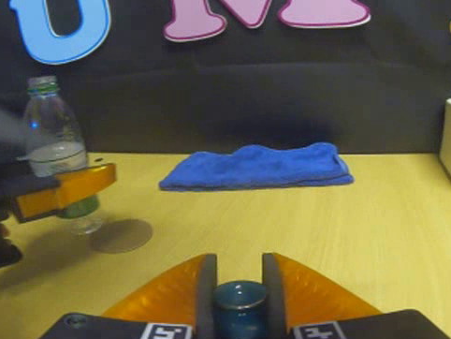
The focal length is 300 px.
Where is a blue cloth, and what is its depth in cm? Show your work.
Location: (258, 167)
Edge pixels: (173, 170), (344, 163)
Size in pixels = sqrt((344 - 173)^2 + (170 - 163)^2) = 171 px
Actual size ≈ 33.7 cm
Distance = focal length * actual size / size in pixels = 300 * 33.7 / 171 = 59.1 cm
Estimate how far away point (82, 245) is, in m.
0.40
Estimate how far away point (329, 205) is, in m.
0.44
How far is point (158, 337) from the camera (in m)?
0.06
